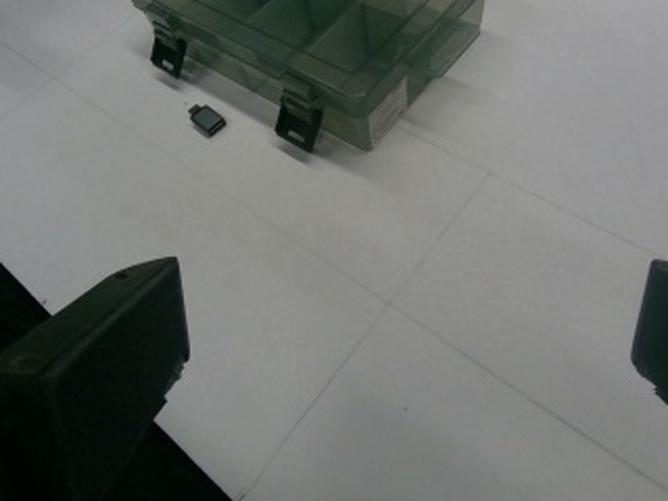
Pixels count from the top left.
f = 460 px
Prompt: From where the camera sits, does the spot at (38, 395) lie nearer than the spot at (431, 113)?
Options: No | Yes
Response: Yes

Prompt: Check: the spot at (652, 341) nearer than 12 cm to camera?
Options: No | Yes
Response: Yes

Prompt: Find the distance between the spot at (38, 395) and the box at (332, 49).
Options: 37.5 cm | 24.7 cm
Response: 24.7 cm

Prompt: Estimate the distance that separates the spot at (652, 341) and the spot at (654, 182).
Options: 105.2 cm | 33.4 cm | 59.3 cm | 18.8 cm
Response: 18.8 cm

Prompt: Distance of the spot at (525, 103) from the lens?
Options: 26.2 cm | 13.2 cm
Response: 26.2 cm

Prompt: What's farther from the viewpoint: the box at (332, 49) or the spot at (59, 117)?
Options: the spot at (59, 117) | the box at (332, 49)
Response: the spot at (59, 117)

